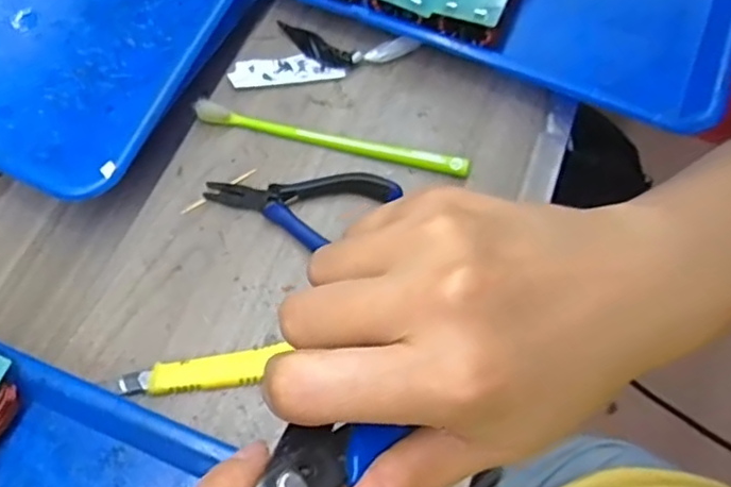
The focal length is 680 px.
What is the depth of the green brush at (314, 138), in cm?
46.3
